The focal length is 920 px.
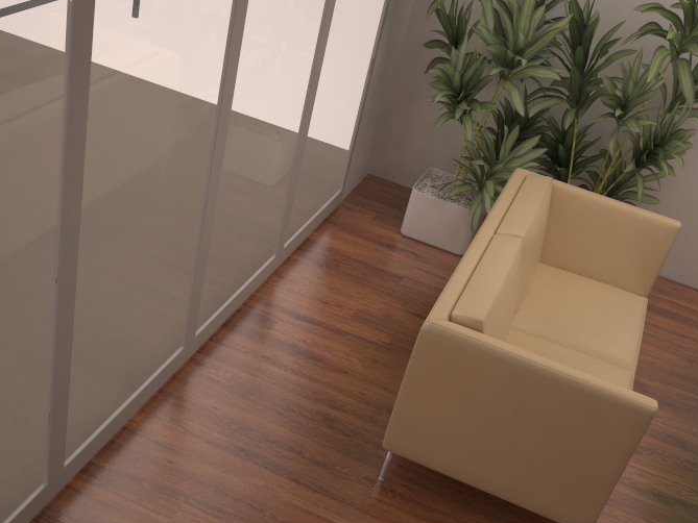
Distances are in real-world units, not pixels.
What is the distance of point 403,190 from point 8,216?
4109 millimetres

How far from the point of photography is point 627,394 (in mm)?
3268

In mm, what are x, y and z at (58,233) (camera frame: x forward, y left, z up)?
(2671, 853, 82)

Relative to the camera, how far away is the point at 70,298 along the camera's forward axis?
9.38 ft

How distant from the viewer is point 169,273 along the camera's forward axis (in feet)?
11.8

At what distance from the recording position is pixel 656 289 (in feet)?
19.2

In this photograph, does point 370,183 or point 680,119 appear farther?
point 370,183

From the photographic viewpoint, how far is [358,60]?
510 centimetres

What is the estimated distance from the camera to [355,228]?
565 cm

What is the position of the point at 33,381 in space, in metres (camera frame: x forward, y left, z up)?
(2.83, 0.99, -0.38)

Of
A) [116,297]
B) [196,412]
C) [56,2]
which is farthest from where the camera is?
[196,412]

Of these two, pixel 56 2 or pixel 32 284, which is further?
pixel 32 284

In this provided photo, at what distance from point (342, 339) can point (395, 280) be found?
0.74 meters

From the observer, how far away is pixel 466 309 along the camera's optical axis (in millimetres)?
3468

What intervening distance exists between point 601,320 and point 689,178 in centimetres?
169

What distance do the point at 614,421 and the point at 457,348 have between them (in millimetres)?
599

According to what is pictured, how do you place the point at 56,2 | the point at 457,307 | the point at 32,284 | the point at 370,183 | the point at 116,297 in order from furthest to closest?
the point at 370,183 > the point at 457,307 > the point at 116,297 > the point at 32,284 > the point at 56,2

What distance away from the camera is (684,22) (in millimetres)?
4838

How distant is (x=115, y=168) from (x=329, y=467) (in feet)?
5.23

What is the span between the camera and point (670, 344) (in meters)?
5.28

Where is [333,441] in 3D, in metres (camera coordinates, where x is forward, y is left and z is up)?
(3.91, 0.07, -0.77)

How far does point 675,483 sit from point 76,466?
8.65 ft
